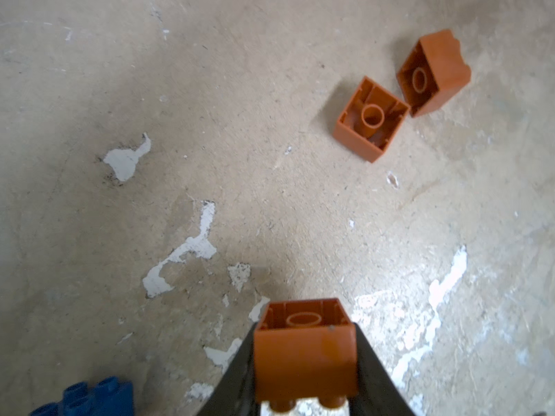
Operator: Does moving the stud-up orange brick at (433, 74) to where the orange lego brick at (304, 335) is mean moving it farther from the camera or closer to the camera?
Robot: Closer.
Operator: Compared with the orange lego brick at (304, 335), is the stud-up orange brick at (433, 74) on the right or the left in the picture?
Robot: Right.
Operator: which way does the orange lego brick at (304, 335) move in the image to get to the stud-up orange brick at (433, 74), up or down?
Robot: Up.
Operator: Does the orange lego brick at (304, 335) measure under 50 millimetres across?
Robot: Yes.
